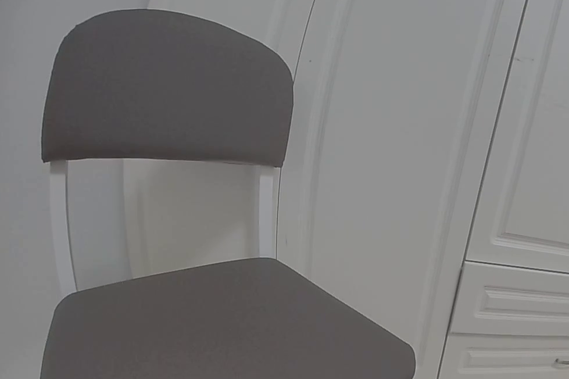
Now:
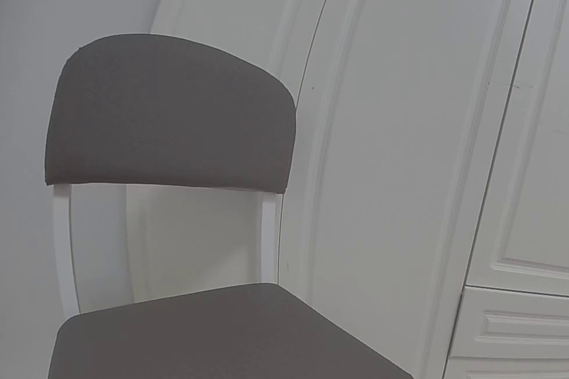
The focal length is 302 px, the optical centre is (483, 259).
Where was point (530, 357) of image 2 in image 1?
[529, 334]
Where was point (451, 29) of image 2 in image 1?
[451, 1]
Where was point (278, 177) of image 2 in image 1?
[276, 150]
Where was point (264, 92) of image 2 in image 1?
[262, 65]
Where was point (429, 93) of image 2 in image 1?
[428, 65]
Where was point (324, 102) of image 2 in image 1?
[322, 75]
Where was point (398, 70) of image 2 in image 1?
[397, 43]
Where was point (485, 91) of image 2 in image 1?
[485, 64]
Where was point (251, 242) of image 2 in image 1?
[250, 218]
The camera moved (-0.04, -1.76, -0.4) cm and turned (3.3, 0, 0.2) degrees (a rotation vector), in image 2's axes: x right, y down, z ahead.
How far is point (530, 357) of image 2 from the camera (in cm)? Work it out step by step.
In image 1: (529, 334)
Lens distortion: small
With the camera's turn undone = (529, 334) rotated by (-3.3, 0, -0.2) degrees = (530, 353)
Parallax in y = 353 - 357 = -4 px, too small to triangulate
Depth by eye: about 77.9 cm
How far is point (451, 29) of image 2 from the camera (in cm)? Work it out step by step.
In image 1: (451, 1)
Lens distortion: too large to triangulate
Depth by eye: about 50.3 cm
